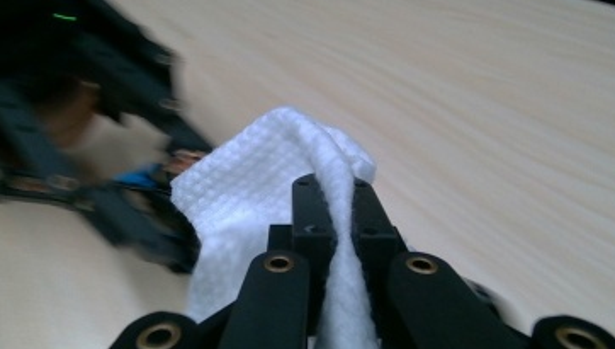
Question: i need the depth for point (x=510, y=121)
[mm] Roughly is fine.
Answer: 247

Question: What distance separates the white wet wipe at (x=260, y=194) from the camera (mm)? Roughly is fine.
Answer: 115

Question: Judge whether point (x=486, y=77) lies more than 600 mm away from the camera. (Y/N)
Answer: N

